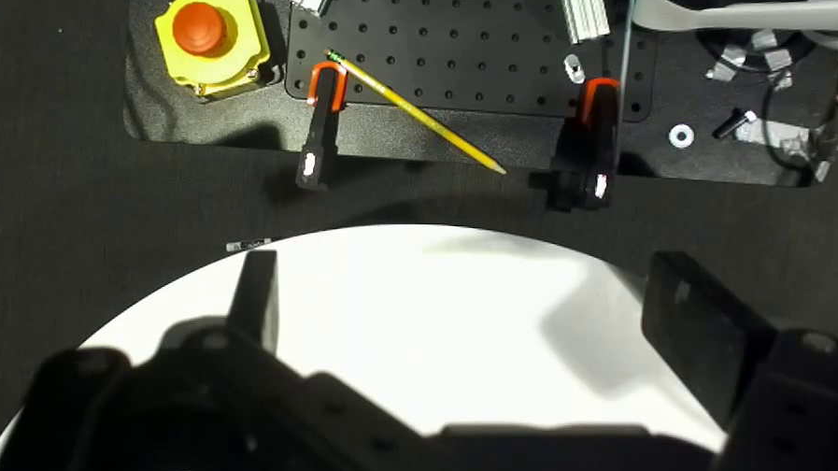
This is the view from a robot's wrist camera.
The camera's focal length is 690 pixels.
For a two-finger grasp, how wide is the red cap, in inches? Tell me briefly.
From the image, the width of the red cap is estimated at 1.7 inches.
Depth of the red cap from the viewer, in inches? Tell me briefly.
The distance from the camera to the red cap is 21.5 inches.
